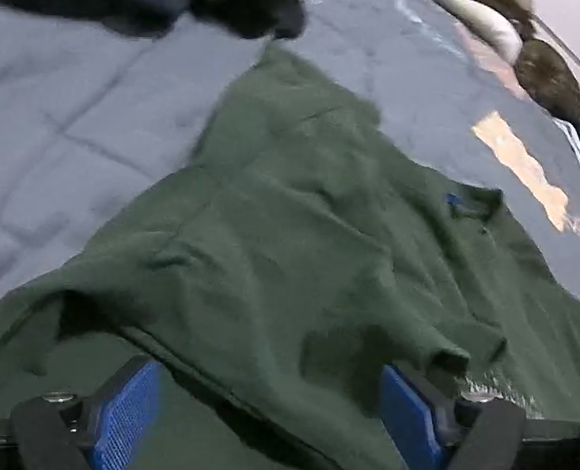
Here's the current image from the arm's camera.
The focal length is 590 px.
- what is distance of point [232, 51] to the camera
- 0.420 metres.
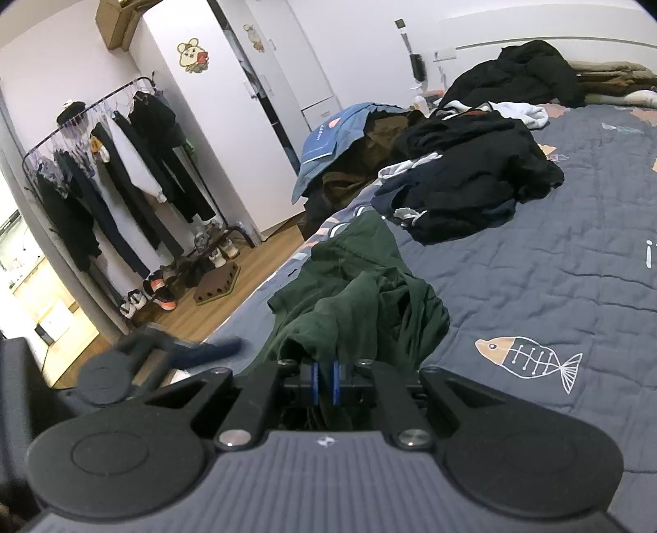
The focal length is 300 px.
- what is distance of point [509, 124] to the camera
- 0.530 metres.
